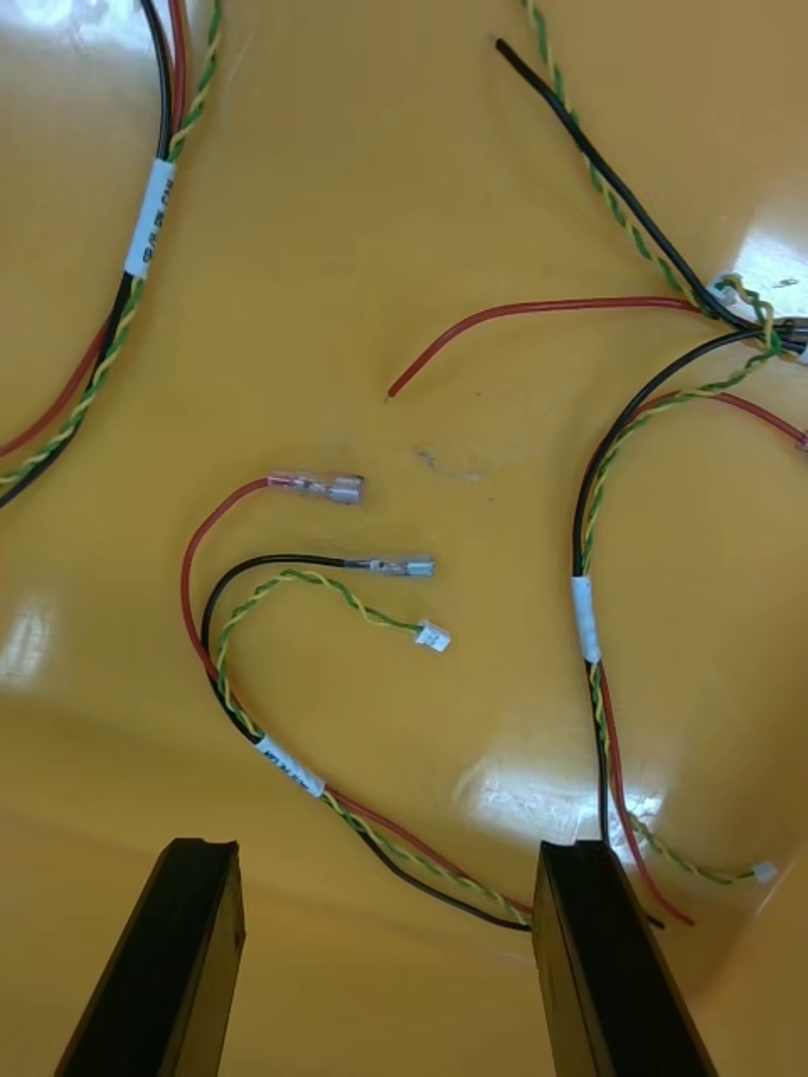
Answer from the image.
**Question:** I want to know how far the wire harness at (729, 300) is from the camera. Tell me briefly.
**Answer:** Roughly 13.9cm.

